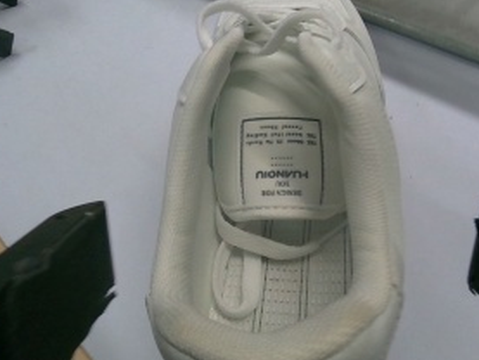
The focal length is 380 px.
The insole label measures 3.4 centimeters across.
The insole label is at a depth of 15.8 centimeters.
